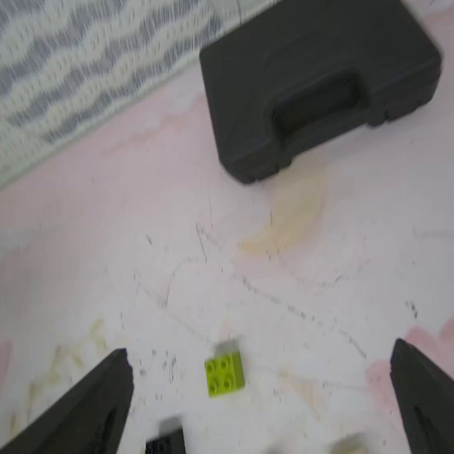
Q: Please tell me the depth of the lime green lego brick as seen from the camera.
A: Roughly 27.1 cm
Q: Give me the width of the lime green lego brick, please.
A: Roughly 3.7 cm
